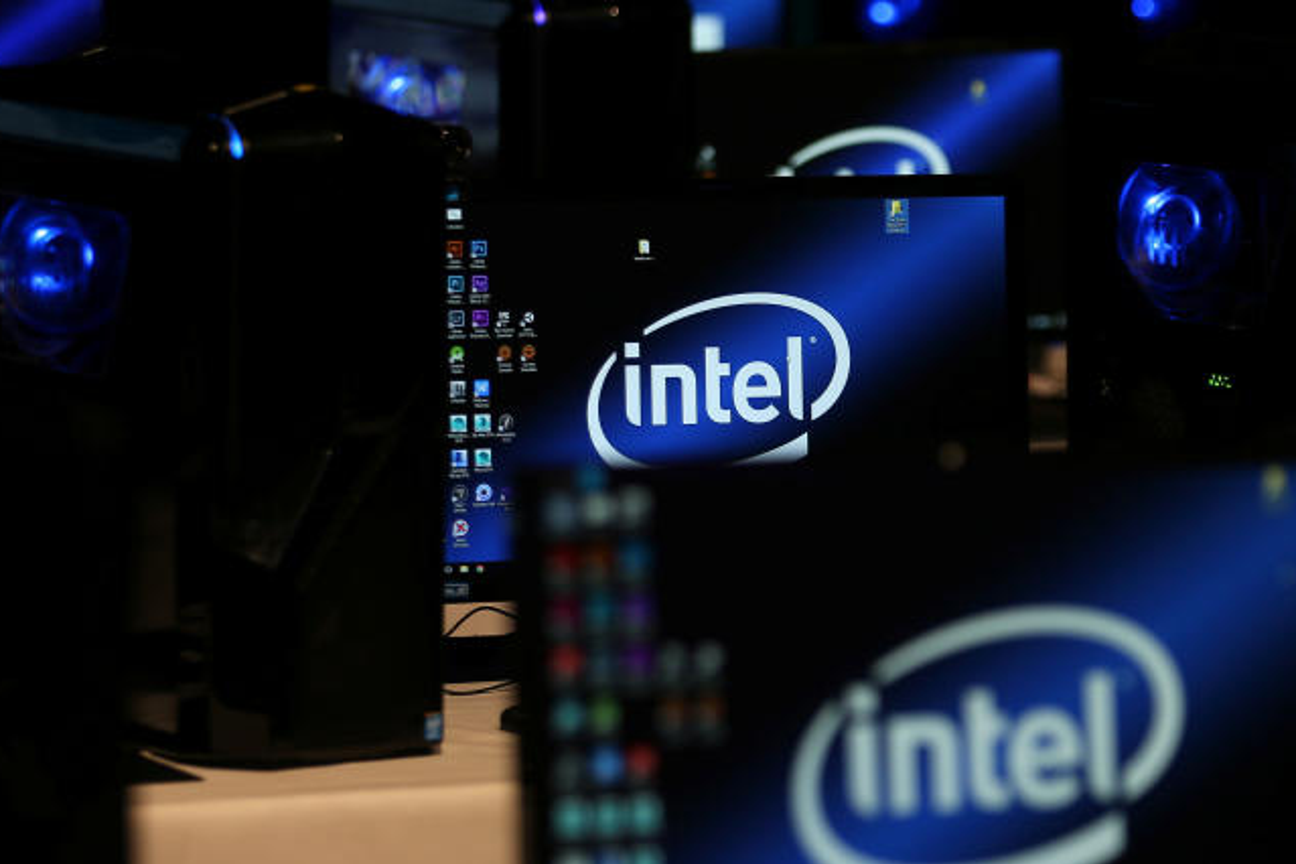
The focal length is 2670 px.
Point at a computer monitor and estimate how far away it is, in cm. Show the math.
Pixel: (718, 335)
Edge pixels: (443, 376), (1015, 291)
Size in pixels = sqrt((1015 - 443)^2 + (376 - 291)^2) = 578 px
Real size: about 48.2 cm
Depth = focal length * real size / size in pixels = 2670 * 48.2 / 578 = 222.7 cm
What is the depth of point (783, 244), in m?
2.226
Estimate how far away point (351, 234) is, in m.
1.923
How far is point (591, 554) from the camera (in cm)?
154.7
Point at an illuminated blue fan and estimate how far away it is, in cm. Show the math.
Pixel: (1177, 236)
Edge pixels: (1169, 165), (1187, 317)
Size in pixels = sqrt((1187 - 1169)^2 + (317 - 165)^2) = 153 px
Real size: about 12.7 cm
Depth = focal length * real size / size in pixels = 2670 * 12.7 / 153 = 221.6 cm
